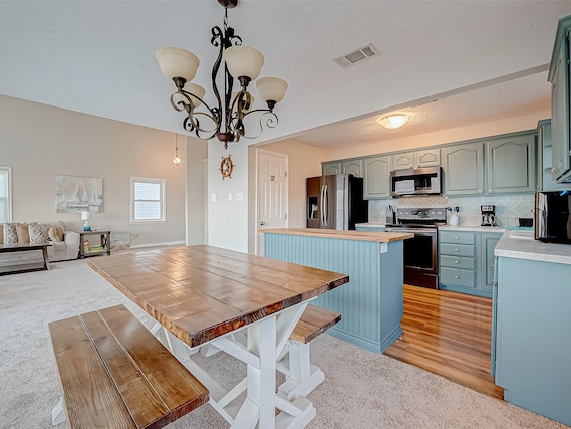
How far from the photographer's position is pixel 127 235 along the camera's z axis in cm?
713

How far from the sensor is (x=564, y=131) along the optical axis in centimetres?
142

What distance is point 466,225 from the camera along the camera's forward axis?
3862 millimetres

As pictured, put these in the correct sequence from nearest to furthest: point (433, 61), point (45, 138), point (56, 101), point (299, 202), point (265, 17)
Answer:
point (265, 17) < point (433, 61) < point (56, 101) < point (299, 202) < point (45, 138)

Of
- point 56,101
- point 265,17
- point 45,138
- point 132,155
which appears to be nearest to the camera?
point 265,17

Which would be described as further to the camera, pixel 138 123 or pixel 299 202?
pixel 299 202

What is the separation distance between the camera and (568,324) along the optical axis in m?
1.25

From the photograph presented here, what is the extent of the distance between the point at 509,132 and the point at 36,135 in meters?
9.01

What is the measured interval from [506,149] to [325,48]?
294 centimetres

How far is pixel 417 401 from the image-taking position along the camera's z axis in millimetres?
1478

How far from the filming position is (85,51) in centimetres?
225

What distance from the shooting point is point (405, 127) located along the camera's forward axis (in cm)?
396

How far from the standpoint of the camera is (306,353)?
5.20 ft

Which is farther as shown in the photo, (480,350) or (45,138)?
(45,138)

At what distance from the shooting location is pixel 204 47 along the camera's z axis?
2124mm

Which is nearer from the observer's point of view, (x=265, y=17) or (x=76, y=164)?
(x=265, y=17)

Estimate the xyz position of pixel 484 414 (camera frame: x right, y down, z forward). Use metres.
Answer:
(1.10, 1.10, 1.36)

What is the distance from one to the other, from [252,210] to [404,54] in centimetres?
274

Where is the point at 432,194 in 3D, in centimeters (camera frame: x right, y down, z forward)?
(229, -31, 390)

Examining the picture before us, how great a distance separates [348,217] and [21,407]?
4.03m

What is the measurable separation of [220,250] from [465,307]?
285cm

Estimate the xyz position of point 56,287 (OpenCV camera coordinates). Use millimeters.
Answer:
(-3295, 1062, 3884)

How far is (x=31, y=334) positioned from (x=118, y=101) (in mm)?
2544
